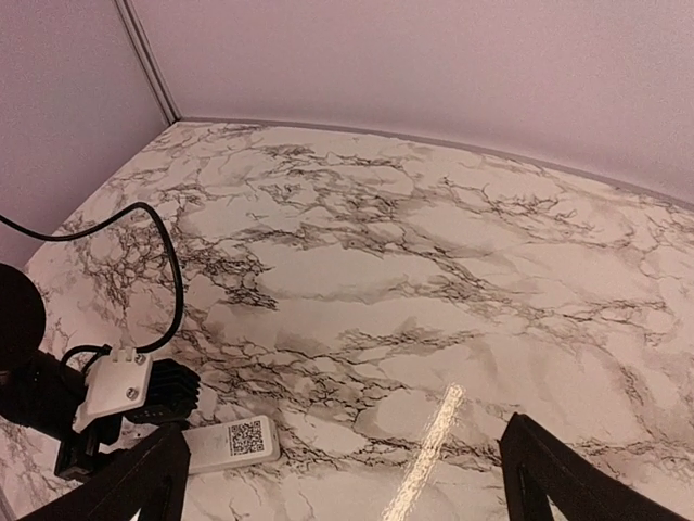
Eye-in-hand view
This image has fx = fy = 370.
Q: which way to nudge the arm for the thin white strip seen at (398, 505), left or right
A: right
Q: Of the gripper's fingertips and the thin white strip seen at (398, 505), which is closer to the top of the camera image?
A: the gripper's fingertips
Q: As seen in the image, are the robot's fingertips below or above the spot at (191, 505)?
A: above
